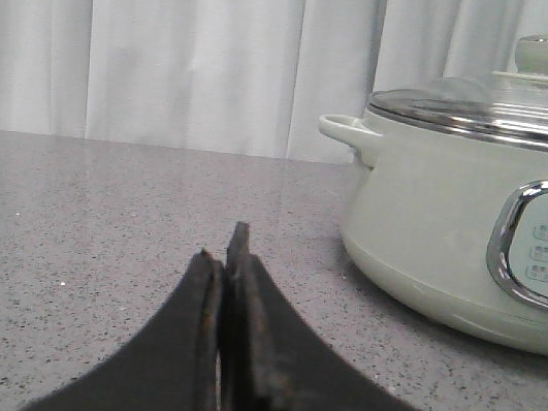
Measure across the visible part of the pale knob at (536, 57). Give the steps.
Real size ≈ 2.7 cm
Endpoints: (536, 35), (536, 74)
Size in the image = 74 - 35 = 39 px
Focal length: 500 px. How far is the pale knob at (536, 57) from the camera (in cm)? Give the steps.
Depth = focal length · real size / size in the image = 500 · 2.7 / 39 = 34.6 cm
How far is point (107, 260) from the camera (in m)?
0.393
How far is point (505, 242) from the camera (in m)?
0.284
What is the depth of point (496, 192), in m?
0.286
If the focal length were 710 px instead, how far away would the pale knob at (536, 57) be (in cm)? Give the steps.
Depth = focal length · real size / size in the image = 710 · 2.7 / 39 = 49.2 cm
